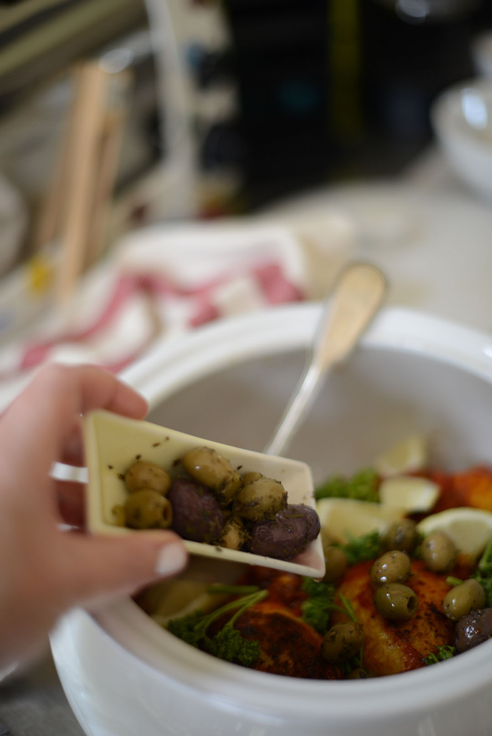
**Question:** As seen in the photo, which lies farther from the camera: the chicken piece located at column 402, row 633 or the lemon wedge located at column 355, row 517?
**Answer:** lemon wedge

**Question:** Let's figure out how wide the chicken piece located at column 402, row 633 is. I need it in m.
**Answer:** 0.06

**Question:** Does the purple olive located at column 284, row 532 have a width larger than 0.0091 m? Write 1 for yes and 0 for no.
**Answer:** 1

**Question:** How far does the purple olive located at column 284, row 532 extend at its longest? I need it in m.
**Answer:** 0.03

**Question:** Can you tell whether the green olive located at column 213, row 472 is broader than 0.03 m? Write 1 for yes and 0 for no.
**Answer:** 0

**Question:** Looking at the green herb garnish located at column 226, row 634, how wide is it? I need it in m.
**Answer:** 0.04

